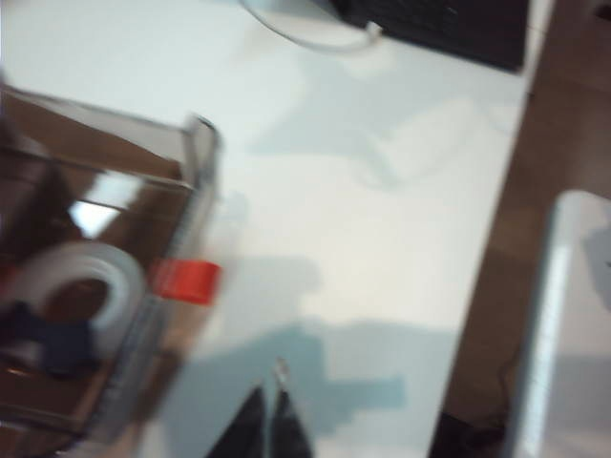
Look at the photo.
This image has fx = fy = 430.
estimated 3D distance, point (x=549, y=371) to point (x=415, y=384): 110 mm
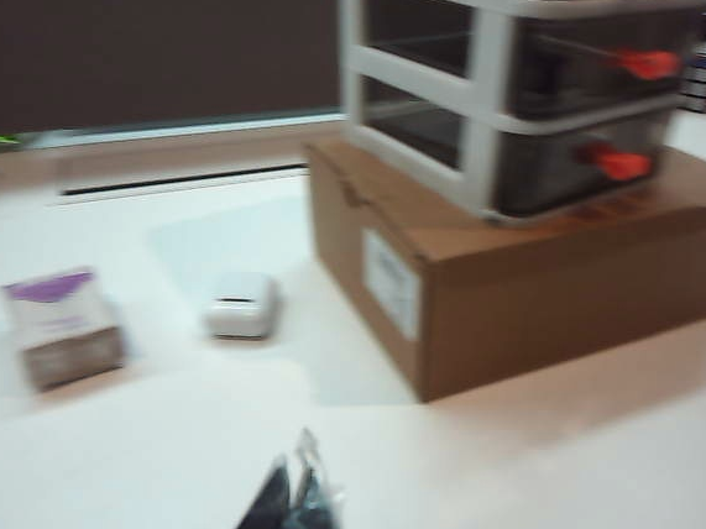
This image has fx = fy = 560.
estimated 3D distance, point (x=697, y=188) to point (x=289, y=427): 272 mm
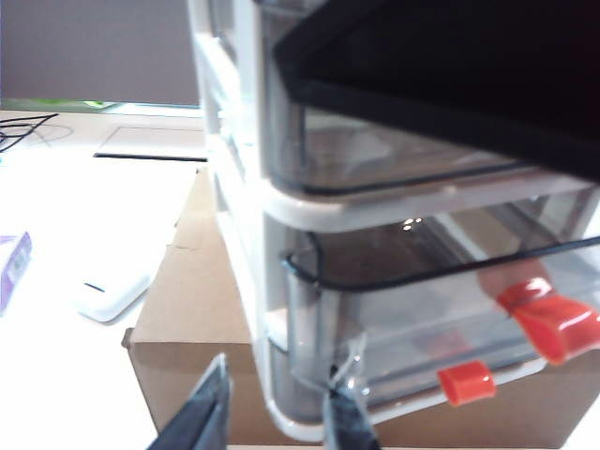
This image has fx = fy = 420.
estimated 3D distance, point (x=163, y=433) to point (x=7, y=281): 376 mm
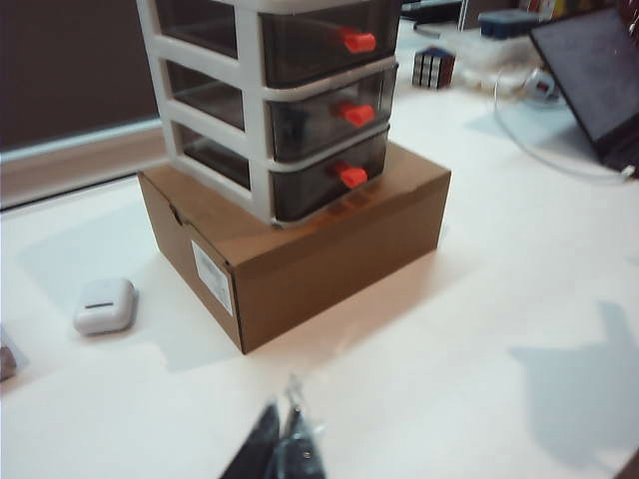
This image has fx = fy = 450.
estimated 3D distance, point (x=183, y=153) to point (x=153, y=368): 186 mm
